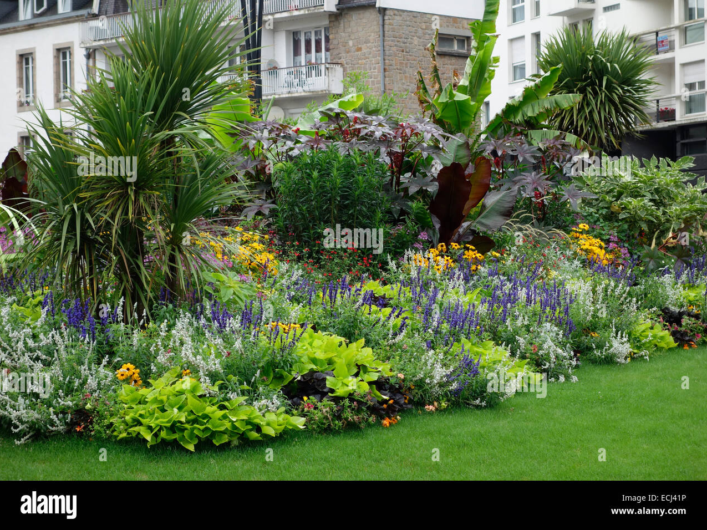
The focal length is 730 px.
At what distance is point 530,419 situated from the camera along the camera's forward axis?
18.8ft

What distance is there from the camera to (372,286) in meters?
8.12

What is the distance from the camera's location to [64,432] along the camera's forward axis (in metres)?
5.22

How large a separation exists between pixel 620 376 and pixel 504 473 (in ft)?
9.74

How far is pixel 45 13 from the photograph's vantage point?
36275mm

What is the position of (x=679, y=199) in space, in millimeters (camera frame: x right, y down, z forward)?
(5287, -1057, 11791)

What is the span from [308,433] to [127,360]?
5.17ft

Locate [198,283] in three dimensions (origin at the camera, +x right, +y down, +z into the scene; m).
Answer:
(-1.33, 0.16, 6.26)

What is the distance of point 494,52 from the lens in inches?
1470

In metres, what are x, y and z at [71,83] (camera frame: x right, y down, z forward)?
(-13.10, -8.45, 33.81)

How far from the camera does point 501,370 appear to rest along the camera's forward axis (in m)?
6.21

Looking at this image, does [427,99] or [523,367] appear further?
[427,99]

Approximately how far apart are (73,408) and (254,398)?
4.25 ft

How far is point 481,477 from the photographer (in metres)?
4.54

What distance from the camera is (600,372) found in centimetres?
724

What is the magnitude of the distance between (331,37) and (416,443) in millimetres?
27227

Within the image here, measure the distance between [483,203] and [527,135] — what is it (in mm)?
3426

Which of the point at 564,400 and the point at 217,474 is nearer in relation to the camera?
the point at 217,474

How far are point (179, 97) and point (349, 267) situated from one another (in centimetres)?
322

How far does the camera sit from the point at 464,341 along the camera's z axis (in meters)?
6.52

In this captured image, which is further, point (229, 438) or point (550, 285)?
point (550, 285)
